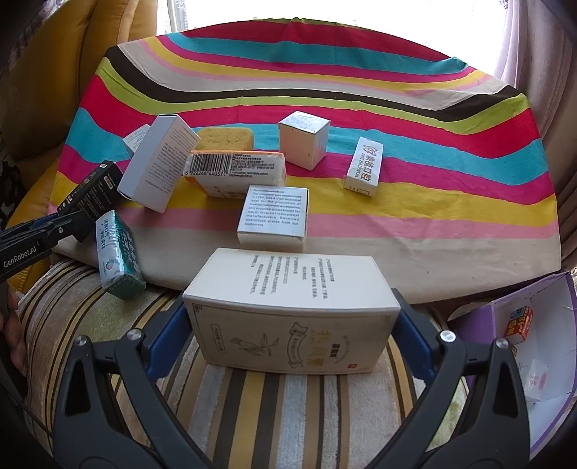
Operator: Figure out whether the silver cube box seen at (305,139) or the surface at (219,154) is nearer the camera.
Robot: the surface at (219,154)
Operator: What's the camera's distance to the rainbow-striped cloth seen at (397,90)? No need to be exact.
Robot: 410 millimeters
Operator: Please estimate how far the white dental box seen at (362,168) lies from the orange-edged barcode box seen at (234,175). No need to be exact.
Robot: 120 millimeters
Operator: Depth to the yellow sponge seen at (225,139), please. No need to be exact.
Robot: 201 millimeters
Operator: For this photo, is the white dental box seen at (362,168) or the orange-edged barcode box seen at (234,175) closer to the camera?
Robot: the orange-edged barcode box
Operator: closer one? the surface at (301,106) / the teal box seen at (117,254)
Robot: the teal box seen at (117,254)
